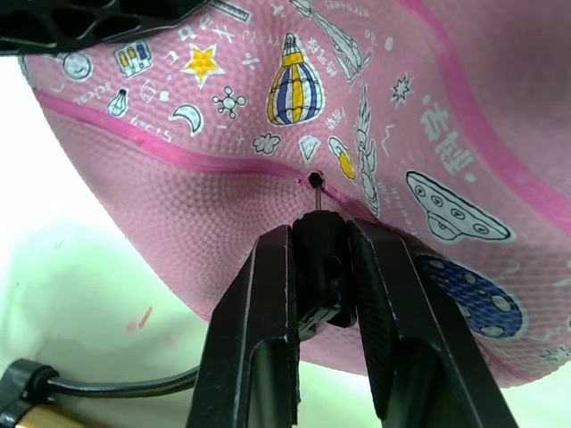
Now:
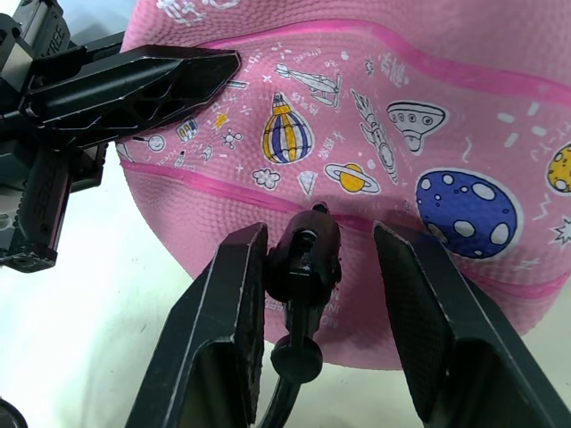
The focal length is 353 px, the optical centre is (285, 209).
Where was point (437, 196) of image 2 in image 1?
moved
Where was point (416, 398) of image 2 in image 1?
on the gripper
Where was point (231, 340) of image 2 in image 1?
on the gripper
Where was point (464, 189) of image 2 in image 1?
moved
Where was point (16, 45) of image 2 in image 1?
out of view
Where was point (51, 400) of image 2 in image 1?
out of view
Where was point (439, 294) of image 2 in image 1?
on the gripper
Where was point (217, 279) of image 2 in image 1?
on the gripper
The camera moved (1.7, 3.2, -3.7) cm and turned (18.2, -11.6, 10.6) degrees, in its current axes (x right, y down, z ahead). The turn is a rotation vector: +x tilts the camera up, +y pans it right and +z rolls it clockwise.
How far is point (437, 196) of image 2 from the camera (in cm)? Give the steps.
Match in image 1: it moved, so can't triangulate
Estimated depth ~ 8.2 cm
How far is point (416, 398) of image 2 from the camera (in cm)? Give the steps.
Match in image 1: it moves with the camera, so can't triangulate
Estimated depth ~ 7.2 cm
